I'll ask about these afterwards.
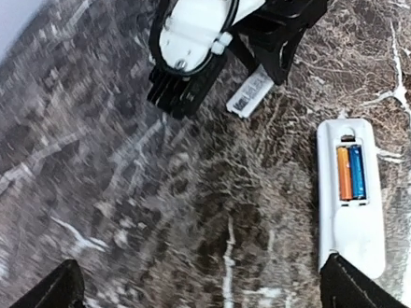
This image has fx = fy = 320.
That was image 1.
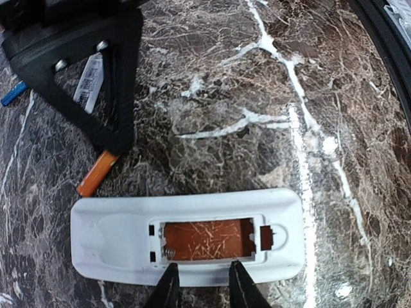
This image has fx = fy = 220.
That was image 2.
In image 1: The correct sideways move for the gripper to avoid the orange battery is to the left.
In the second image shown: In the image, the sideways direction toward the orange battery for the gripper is left.
